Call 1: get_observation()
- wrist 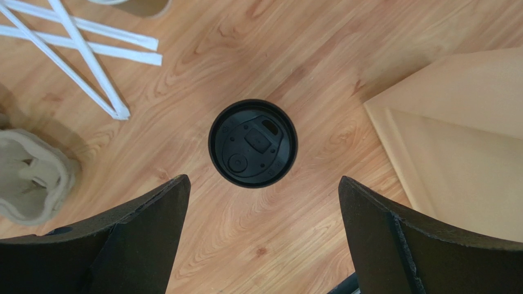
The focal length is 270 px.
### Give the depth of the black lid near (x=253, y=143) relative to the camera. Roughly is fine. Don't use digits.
twenty-six centimetres

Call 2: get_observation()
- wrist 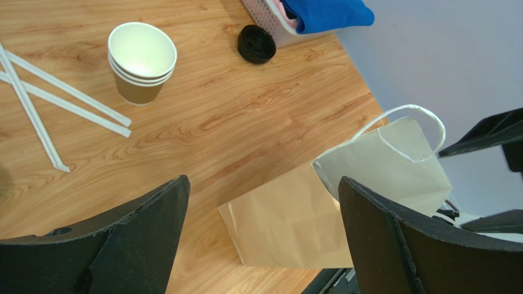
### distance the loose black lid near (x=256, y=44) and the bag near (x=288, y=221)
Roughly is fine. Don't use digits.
forty-five centimetres

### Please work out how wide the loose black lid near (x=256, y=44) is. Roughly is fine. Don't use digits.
nine centimetres

